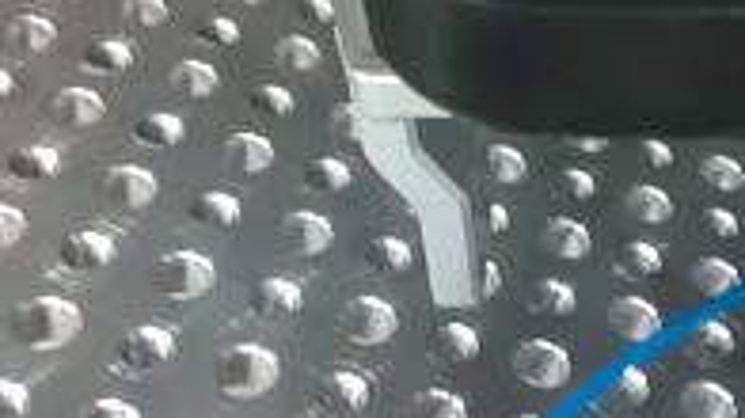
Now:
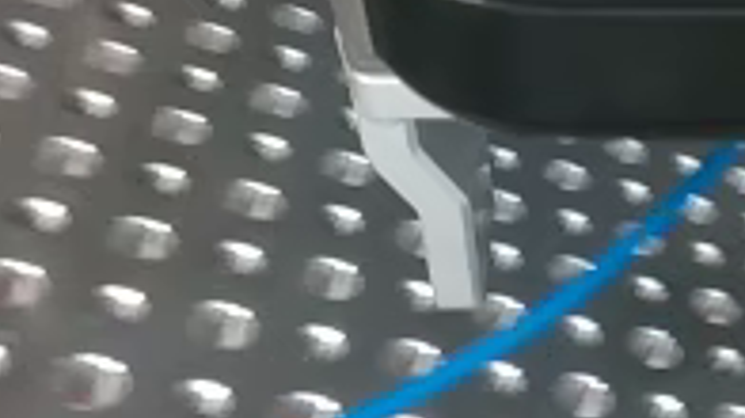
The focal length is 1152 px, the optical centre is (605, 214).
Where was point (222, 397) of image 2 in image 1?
[728, 219]
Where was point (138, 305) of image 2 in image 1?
[665, 152]
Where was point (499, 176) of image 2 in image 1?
out of view
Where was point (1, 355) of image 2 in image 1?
[588, 178]
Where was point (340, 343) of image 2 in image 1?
out of view
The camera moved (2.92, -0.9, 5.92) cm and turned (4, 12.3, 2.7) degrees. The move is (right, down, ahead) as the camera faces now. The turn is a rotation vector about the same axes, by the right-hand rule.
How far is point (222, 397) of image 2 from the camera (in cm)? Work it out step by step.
In image 1: (728, 219)
Lens distortion: small
With the camera's turn undone = (728, 219) rotated by (-4, -12.3, -2.7) degrees = (482, 300)
Shift in x = 482 - 222 = 260 px
Pixels from centre = 482 - 605 = -123 px
Depth = (focal length * move right - pixels from centre * move ahead) / shift = (1152 * 2.92 - (-123) * 5.92) / 260 = (3363.84 - (-728.16)) / 260 = 4092 / 260 = 15.7 cm
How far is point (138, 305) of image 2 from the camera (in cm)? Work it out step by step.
In image 1: (665, 152)
Lens distortion: small
With the camera's turn undone = (665, 152) rotated by (-4, -12.3, -2.7) degrees = (415, 236)
Shift in x = 415 - 138 = 277 px
Pixels from centre = 415 - 605 = -190 px
Depth = (focal length * move right - pixels from centre * move ahead) / shift = (1152 * 2.92 - (-190) * 5.92) / 277 = (3363.84 - (-1124.8)) / 277 = 4488.64 / 277 = 16.2 cm
